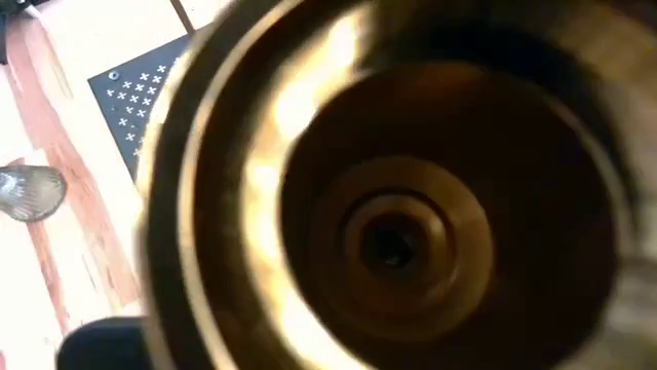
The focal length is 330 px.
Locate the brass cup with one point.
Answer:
(395, 242)

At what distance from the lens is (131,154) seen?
0.27 m

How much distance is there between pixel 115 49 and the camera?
0.46 m

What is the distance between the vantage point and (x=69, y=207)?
0.39 metres

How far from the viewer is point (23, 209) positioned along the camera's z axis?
391 millimetres

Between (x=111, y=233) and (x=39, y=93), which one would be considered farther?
(x=39, y=93)

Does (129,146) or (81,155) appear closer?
(129,146)

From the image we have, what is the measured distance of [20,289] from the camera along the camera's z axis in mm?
366

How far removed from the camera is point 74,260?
376 mm

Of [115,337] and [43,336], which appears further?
[43,336]

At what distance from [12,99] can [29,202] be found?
0.499 ft

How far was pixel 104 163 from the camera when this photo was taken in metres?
0.41

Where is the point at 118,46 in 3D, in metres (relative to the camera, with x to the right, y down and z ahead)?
(-0.304, -0.195, 0.459)

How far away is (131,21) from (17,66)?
15.9 centimetres

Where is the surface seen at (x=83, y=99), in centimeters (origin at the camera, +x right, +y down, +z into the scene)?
(-33.4, -11.6, 43.6)

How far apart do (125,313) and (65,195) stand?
165 millimetres

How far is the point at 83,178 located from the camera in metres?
0.40

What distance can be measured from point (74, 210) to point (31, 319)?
0.401ft
